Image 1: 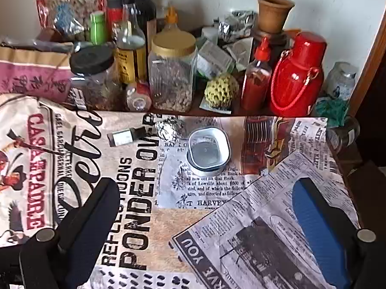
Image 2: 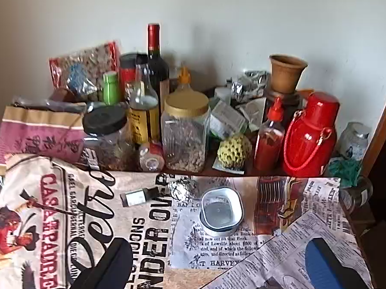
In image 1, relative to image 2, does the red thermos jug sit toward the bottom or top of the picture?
top
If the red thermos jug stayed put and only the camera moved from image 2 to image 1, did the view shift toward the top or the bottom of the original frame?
the bottom
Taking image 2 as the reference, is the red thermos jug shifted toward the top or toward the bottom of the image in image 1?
toward the top
